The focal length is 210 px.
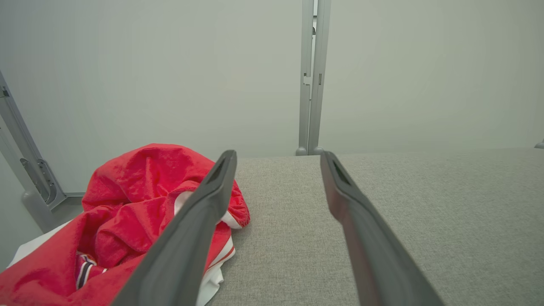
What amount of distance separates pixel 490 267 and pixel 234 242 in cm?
28.5

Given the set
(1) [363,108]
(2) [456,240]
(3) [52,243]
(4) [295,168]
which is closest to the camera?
(3) [52,243]

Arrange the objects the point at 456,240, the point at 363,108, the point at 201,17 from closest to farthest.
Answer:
1. the point at 456,240
2. the point at 201,17
3. the point at 363,108

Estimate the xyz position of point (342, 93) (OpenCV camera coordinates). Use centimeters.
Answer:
(23.0, -17.8, 68.4)

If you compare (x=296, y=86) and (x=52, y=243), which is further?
(x=296, y=86)

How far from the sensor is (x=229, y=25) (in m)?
0.588

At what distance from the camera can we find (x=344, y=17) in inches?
23.14

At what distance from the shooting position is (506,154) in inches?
17.82

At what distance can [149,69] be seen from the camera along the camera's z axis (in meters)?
0.633

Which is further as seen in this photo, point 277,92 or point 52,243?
point 277,92

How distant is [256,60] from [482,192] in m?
0.601

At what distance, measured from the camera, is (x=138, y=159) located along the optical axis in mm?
255

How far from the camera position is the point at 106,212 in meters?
0.234

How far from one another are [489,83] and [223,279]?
0.983 metres

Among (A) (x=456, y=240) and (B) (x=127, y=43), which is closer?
(A) (x=456, y=240)

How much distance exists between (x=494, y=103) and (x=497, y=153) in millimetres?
406

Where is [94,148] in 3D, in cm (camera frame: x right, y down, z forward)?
(-65.7, 0.1, 74.4)

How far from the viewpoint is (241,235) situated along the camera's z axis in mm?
259

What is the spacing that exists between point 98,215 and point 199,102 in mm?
517

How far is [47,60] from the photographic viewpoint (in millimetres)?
602

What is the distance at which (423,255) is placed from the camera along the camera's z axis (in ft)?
0.739

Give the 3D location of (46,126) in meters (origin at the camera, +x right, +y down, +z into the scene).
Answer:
(-0.813, -0.077, 0.699)

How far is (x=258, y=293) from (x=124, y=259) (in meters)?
0.135
